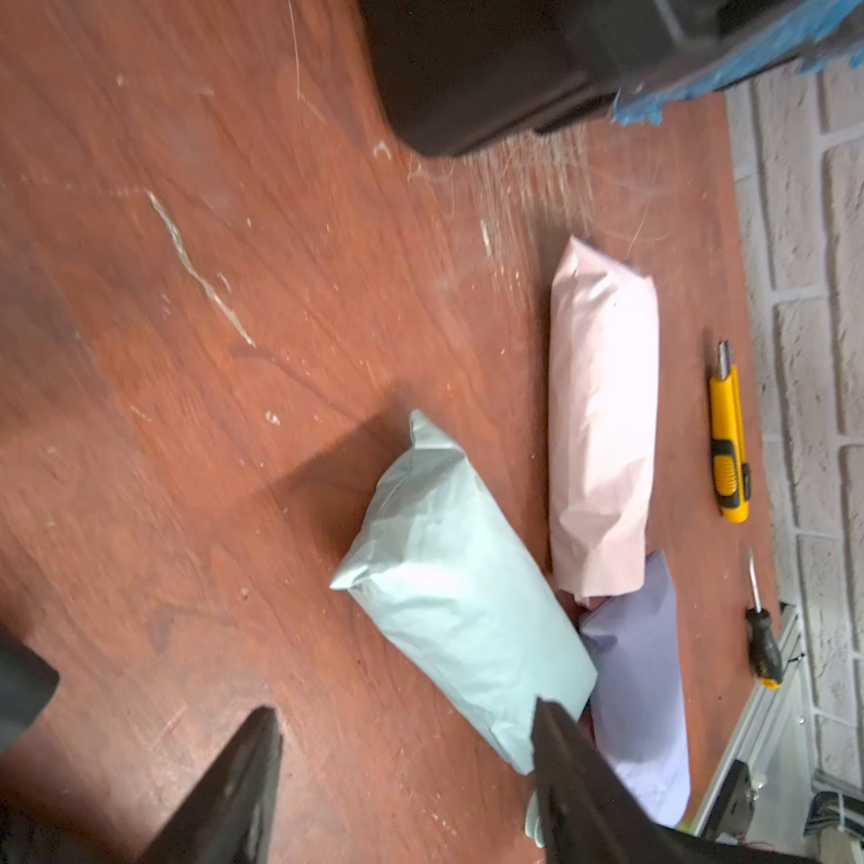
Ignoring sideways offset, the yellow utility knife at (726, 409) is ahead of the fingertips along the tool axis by 31.5 cm.
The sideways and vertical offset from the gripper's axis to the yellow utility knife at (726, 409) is 26.6 cm to the right and 7.1 cm down.
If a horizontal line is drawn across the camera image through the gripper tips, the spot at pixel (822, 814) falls below it.
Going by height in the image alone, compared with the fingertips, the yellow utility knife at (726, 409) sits higher.
